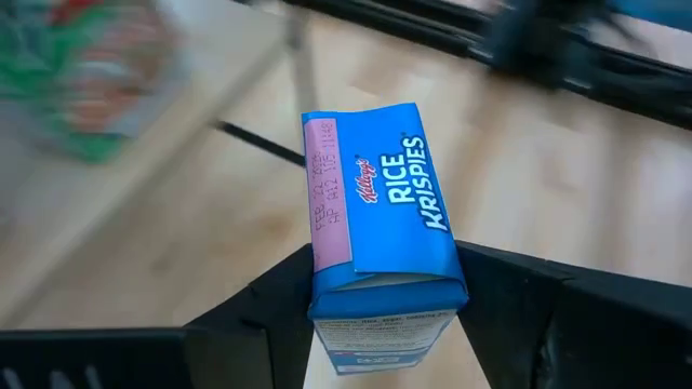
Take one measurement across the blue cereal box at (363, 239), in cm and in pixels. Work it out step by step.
Physical size ≈ 3.7 cm
Opposite edges: (313, 244), (450, 232)
Apparent size = sqrt((450 - 313)^2 + (244 - 232)^2) = 138 px
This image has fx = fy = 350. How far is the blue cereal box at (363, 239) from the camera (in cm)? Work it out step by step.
Depth = focal length * physical size / apparent size = 350 * 3.7 / 138 = 9.4 cm
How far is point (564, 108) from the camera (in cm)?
38.1
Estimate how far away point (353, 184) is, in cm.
10.3
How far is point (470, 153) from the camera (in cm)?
34.8
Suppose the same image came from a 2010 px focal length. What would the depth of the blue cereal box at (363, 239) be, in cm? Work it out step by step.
Depth = focal length * physical size / apparent size = 2010 * 3.7 / 138 = 53.9 cm
